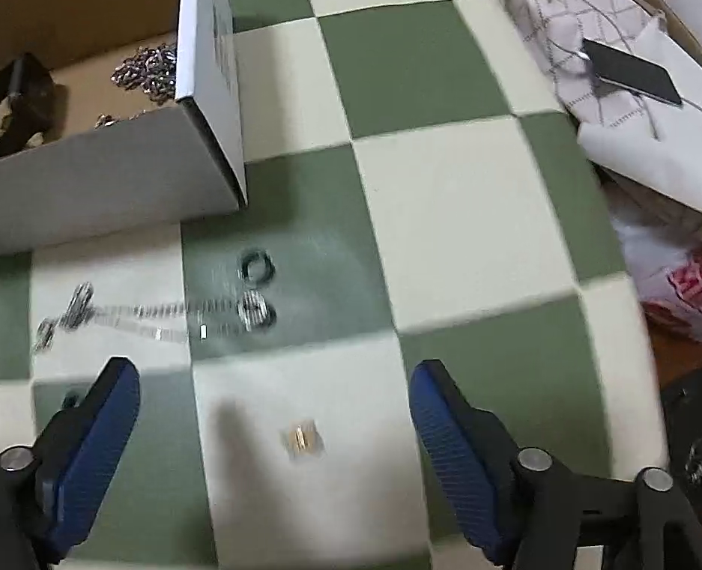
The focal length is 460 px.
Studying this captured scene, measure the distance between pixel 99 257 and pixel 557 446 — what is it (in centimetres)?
19.7

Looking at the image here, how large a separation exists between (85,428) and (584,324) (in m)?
0.17

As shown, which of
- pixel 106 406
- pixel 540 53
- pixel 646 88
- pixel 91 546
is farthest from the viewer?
pixel 540 53

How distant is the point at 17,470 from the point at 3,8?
22.7cm

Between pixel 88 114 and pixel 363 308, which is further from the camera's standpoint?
pixel 88 114

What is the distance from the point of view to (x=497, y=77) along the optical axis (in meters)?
0.19

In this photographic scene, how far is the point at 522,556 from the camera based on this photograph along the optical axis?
0.05 m

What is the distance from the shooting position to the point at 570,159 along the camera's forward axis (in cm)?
18.2

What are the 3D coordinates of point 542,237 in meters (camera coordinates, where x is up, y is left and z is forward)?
(0.017, -0.077, 0.173)

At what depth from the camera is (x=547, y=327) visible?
16.4 centimetres

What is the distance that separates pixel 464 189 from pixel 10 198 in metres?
0.17

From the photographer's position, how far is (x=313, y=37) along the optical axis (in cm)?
20.1

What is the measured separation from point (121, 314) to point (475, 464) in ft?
0.48

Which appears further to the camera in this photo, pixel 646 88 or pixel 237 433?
pixel 646 88

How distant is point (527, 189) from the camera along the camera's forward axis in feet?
0.58

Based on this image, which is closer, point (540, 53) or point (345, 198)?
point (345, 198)

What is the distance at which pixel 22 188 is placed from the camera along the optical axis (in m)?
0.13

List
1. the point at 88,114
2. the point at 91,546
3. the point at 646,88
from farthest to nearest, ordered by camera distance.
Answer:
the point at 646,88
the point at 88,114
the point at 91,546

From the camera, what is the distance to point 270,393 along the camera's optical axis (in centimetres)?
15.9

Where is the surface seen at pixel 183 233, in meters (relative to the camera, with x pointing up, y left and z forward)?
(0.020, 0.066, 0.175)

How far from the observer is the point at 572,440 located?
153mm

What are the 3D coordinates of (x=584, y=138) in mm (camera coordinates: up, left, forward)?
(158, -276, 465)

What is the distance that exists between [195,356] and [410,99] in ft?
0.46
